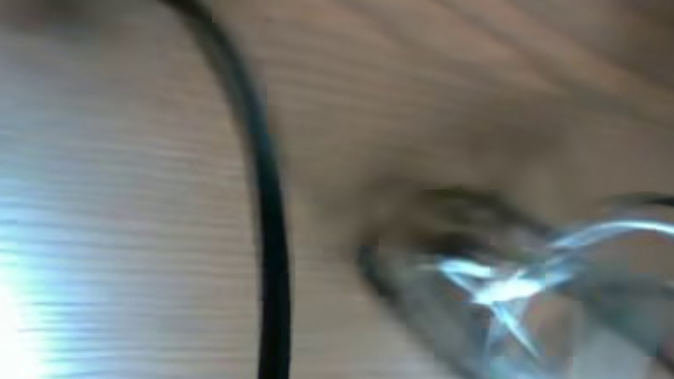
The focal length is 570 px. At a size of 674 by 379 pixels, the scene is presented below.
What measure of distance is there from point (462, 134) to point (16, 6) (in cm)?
18.3

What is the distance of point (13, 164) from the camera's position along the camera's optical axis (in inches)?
6.44

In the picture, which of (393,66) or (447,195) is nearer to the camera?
(393,66)

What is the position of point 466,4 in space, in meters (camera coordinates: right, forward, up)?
(0.051, 0.241, 0.075)

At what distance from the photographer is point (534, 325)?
336 millimetres

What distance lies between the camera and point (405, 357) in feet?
0.936

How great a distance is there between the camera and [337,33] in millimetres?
213

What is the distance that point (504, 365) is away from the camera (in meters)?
0.333

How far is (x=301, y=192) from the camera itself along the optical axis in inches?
8.79

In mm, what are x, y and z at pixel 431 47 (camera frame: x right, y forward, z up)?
(37, 238, 57)

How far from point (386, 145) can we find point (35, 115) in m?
0.135

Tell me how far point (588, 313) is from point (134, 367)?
28.0cm

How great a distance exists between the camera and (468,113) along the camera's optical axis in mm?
259

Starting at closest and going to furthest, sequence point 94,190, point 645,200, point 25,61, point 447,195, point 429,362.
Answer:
point 25,61
point 94,190
point 447,195
point 429,362
point 645,200

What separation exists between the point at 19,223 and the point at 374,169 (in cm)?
13.7

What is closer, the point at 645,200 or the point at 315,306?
the point at 315,306

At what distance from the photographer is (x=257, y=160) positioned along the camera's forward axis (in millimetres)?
209

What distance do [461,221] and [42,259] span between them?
18.6 centimetres

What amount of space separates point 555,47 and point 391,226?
0.113 meters

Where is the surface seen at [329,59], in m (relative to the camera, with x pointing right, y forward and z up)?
(-0.004, 0.213, 0.048)

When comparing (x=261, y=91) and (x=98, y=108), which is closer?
(x=98, y=108)

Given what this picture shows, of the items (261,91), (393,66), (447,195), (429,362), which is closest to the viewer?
(261,91)

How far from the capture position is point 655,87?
32.7 centimetres
